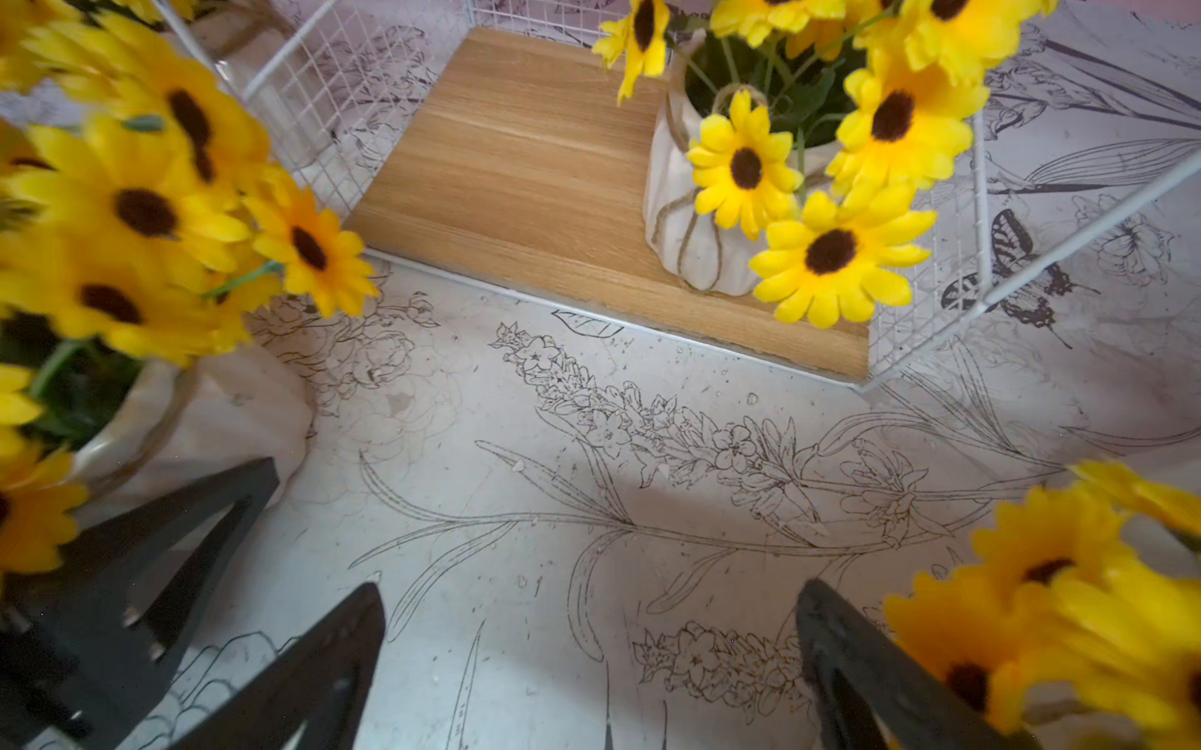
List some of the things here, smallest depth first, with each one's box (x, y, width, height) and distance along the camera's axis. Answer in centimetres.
yellow sunflower potted plant: [594, 0, 462, 328]; 13.6 cm
wooden board: [348, 28, 520, 353]; 26.2 cm

